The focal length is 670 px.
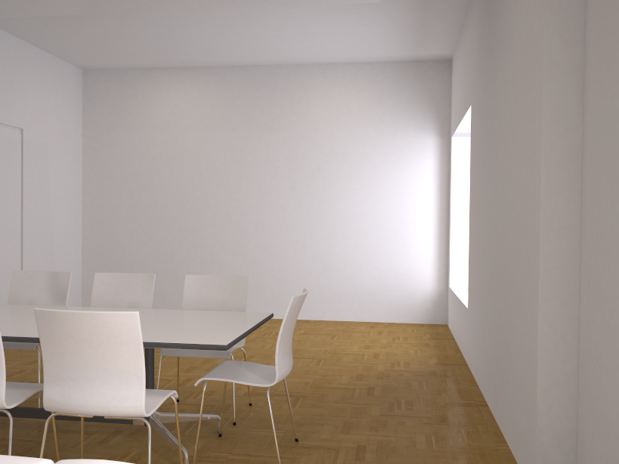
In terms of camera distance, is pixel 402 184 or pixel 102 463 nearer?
pixel 102 463

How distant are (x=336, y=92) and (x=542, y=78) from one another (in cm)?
605

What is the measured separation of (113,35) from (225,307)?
449 cm

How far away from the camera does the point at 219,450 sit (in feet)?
12.5

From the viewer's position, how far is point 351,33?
25.3 ft

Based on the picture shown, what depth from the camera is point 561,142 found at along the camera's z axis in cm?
320

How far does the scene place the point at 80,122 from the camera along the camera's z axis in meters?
9.54

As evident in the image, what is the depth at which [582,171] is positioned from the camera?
10.4ft

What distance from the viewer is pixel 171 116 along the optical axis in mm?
9424

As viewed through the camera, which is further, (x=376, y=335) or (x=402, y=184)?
(x=402, y=184)

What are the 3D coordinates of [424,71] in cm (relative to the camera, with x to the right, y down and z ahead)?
(152, -213, 896)

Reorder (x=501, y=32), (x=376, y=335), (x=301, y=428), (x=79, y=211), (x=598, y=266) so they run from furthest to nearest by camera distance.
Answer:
(x=79, y=211) → (x=376, y=335) → (x=501, y=32) → (x=301, y=428) → (x=598, y=266)

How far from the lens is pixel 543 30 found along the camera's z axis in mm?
3207

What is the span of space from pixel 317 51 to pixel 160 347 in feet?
19.8

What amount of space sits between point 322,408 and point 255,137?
5269 mm

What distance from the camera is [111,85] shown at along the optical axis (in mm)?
9534

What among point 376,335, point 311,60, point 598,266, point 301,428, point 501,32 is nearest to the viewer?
point 598,266

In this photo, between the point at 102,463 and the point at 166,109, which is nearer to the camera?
the point at 102,463

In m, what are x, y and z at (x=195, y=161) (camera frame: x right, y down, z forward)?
(-1.60, -0.99, 9.38)

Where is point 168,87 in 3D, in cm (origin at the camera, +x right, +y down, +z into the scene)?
(-198, -204, 942)

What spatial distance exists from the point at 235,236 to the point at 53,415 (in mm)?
6381

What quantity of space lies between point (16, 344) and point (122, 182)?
5.26 meters

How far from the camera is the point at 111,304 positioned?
490cm
